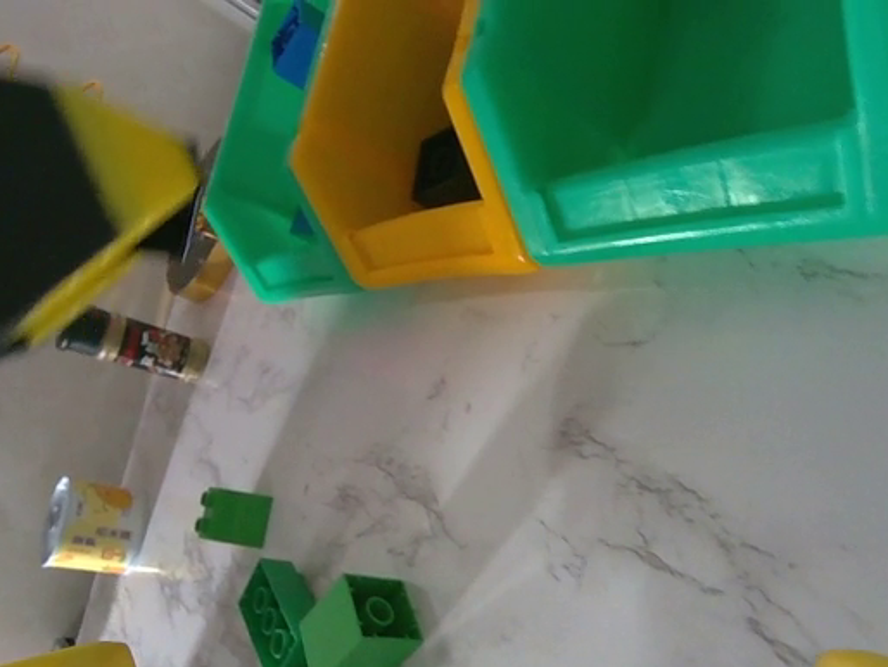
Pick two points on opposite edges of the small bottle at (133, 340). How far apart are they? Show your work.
Actual size ~ 3.5 cm
Endpoints: (127, 365), (139, 321)
Size in the image = sqrt((139 - 127)**2 + (365 - 321)**2) = 46 px
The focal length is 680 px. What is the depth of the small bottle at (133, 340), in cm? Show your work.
Distance from the camera = focal length * actual size / size in the image = 680 * 3.5 / 46 = 51.7 cm
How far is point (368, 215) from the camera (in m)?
0.323
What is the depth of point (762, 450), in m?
0.196
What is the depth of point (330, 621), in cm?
28.1
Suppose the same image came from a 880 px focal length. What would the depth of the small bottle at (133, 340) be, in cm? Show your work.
Distance from the camera = focal length * actual size / size in the image = 880 * 3.5 / 46 = 67.0 cm
